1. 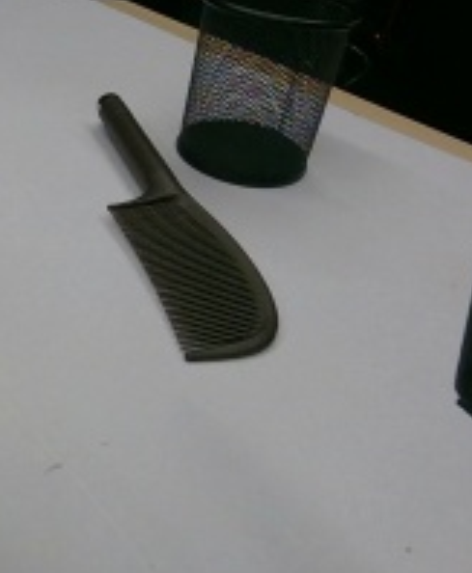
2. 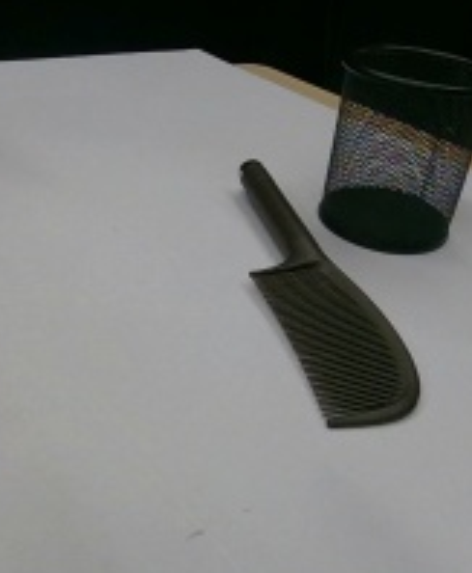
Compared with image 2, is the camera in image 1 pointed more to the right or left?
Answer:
right
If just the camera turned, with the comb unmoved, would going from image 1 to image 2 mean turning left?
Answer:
yes
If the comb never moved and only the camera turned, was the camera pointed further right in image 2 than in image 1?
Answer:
no
